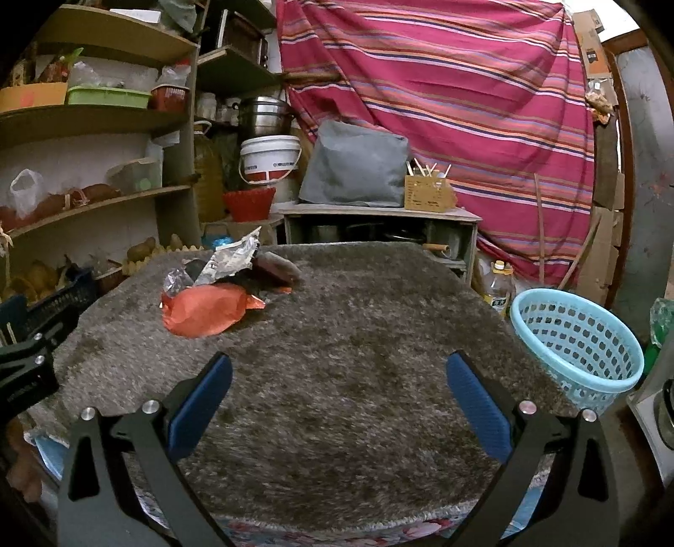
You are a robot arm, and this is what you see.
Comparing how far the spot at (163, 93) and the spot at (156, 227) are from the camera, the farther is the spot at (156, 227).
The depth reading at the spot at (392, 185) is 95.2cm.
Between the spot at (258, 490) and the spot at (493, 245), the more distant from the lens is the spot at (493, 245).
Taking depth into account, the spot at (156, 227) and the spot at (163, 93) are 61.1cm apart.
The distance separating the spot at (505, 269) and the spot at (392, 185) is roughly 66.5cm.
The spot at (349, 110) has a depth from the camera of 111.2cm.
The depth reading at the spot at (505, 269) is 104.1cm.
